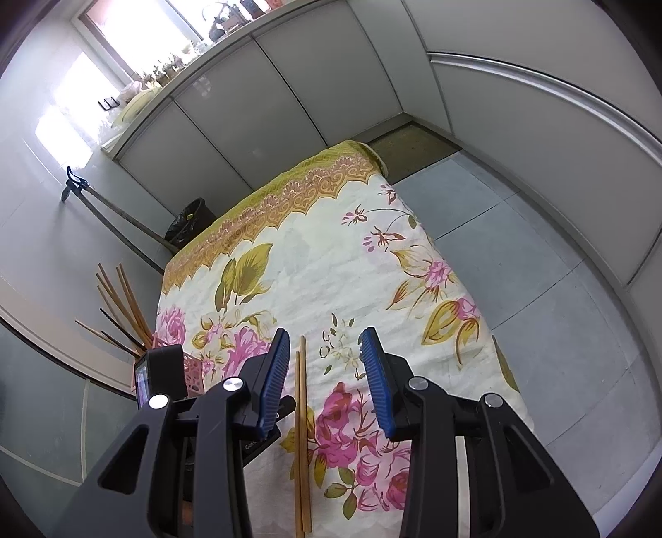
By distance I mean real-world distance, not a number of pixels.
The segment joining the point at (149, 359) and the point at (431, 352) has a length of 23.7 cm.
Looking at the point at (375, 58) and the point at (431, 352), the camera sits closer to the point at (431, 352).
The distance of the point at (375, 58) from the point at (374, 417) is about 120.0 cm.
